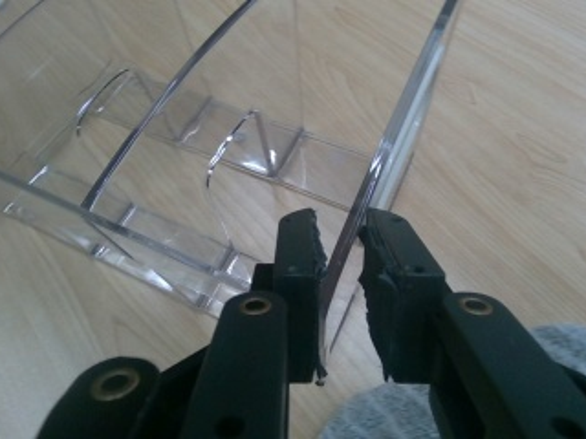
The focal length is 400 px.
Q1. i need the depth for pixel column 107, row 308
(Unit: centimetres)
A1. 23.8 centimetres

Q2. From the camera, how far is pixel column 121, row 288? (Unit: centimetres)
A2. 24.3 centimetres

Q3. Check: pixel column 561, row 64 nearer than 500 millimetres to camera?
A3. Yes

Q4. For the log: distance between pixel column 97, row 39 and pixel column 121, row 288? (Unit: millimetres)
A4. 240 millimetres

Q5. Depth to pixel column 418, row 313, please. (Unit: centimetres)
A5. 7.4 centimetres

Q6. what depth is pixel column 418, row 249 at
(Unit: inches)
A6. 3.3 inches

